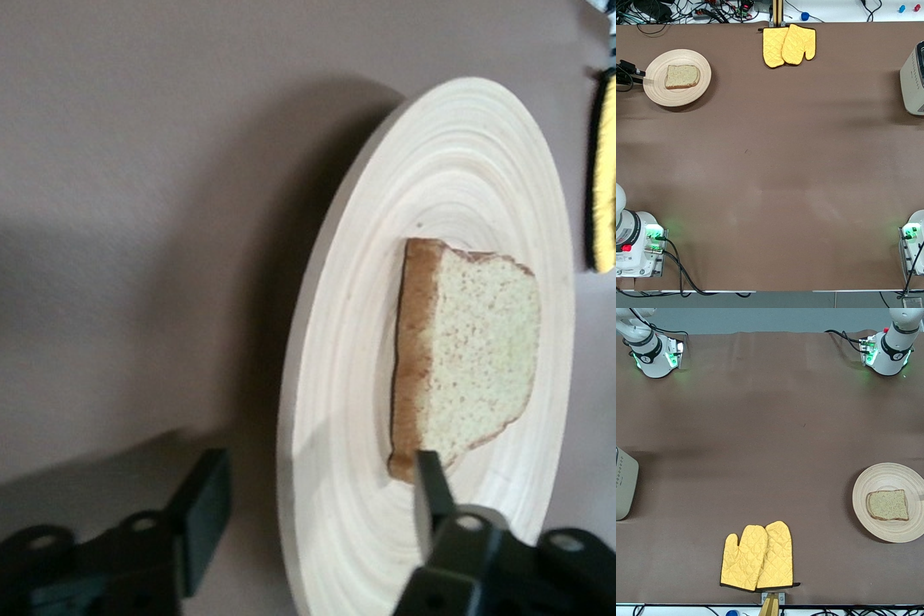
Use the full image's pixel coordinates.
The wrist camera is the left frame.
- TCP to the plate at (x=458, y=172) along tool axis: 0.116 metres
- fingertips to the toast at (x=470, y=362): 0.140 metres
- the plate at (x=458, y=172) lateral offset from jaws: 0.064 metres right
